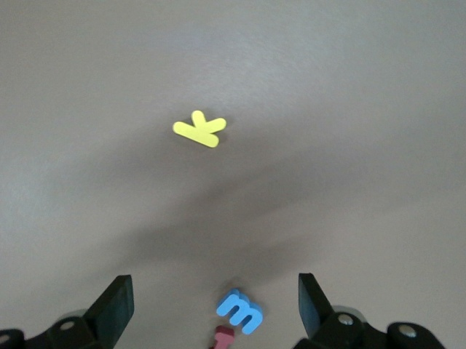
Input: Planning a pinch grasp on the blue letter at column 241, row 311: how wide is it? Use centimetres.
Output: The width across the blue letter at column 241, row 311 works out to 2.5 centimetres.
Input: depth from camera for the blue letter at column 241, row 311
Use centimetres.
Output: The blue letter at column 241, row 311 has a depth from the camera of 22.8 centimetres.
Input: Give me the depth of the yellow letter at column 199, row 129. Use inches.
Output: Looking through the camera, the yellow letter at column 199, row 129 is about 7.7 inches away.
